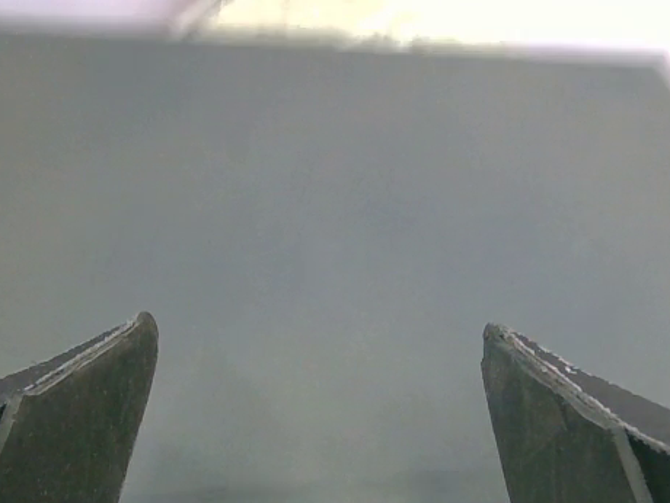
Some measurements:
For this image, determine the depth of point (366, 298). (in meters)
0.263

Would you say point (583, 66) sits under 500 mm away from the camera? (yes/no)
yes

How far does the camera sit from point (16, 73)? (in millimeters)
321

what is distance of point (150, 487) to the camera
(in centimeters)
20.4

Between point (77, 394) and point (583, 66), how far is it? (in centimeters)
39.3

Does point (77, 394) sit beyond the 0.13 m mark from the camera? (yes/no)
no

